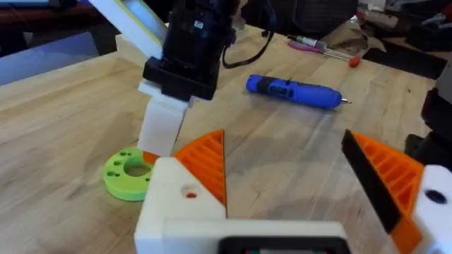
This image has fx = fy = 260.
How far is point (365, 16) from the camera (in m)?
1.44
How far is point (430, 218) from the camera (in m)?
0.11
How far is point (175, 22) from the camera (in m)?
0.23
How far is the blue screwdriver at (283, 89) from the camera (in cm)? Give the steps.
Actual size ≈ 23.3 cm
Endpoints: (246, 82), (350, 102)
Apparent size = √((350 − 246)² + (102 − 82)²) = 106 px
Depth = focal length × actual size / apparent size = 260 × 23.3 / 106 = 57.2 cm
